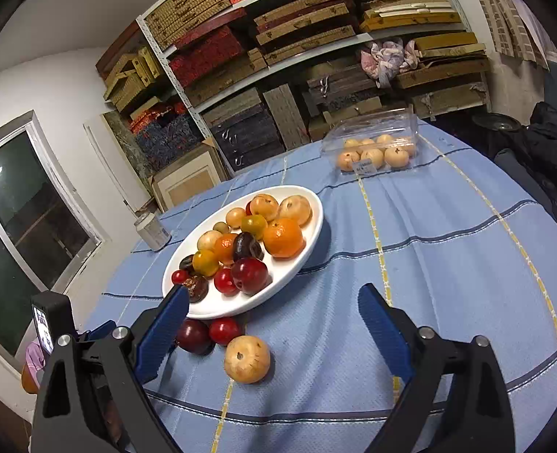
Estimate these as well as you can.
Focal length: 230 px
Measured from the camera, the farther of the spot at (124,391) and the spot at (230,74) is the spot at (230,74).
The spot at (287,170) has a depth from the camera of 520 mm.
Measured in 3D, the distance from the spot at (433,338) to the spot at (287,170) is 492 mm.
